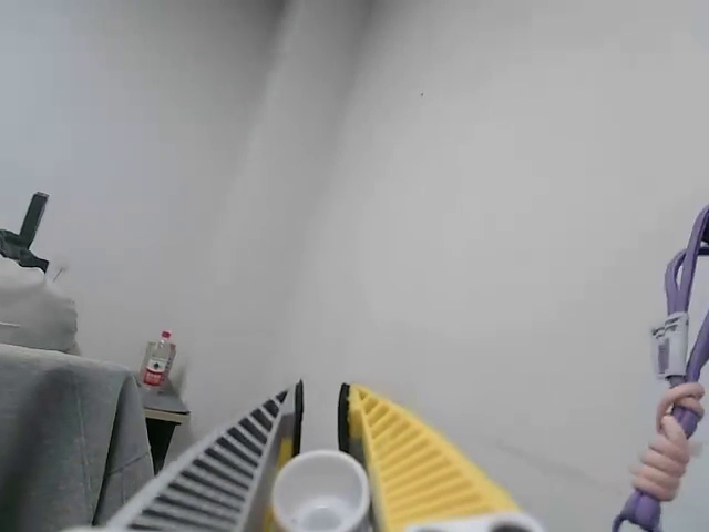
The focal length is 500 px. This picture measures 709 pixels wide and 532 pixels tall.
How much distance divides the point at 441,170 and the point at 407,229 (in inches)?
6.99

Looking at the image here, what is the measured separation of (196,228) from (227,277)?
9.75 inches

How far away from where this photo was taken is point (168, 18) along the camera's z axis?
1.918 meters

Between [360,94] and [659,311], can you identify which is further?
[360,94]

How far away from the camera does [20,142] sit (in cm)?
170.2

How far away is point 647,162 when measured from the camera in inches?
31.79

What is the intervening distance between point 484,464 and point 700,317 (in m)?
0.435

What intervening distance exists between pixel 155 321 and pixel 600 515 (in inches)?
59.22

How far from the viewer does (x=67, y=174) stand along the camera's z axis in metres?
1.750

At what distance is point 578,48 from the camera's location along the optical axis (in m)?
1.005

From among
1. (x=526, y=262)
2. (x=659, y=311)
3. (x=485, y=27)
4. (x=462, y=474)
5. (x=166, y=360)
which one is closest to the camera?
(x=462, y=474)

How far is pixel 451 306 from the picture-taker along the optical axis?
110.6 centimetres

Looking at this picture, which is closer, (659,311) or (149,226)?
(659,311)

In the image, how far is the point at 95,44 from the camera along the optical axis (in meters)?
1.813

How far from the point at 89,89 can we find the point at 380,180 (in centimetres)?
111.1

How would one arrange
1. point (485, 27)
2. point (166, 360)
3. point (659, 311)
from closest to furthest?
1. point (659, 311)
2. point (485, 27)
3. point (166, 360)

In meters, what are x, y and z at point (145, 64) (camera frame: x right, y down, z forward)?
(-0.727, -0.732, 1.875)

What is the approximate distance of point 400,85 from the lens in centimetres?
161.2

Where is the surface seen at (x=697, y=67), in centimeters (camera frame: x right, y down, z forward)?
(54.9, -30.1, 77.4)

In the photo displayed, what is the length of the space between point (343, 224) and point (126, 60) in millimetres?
1021

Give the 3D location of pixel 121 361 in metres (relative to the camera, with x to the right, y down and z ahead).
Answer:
(-0.762, 0.344, 1.747)

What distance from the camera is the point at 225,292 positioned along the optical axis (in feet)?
5.841

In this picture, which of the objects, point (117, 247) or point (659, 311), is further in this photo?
point (117, 247)
